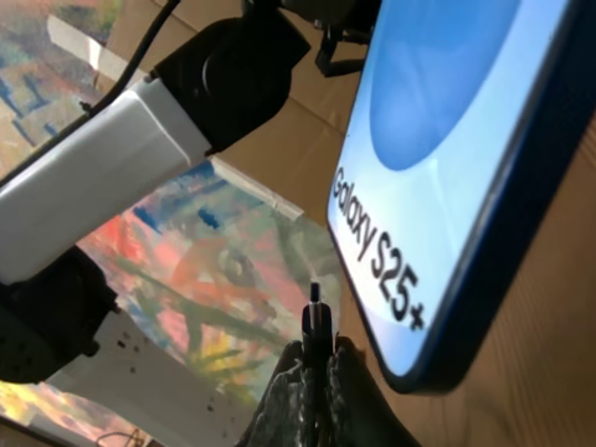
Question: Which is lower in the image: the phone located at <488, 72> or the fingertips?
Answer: the fingertips

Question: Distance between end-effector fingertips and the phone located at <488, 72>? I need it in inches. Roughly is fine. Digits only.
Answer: 3

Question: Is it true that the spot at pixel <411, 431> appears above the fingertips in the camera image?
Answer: no

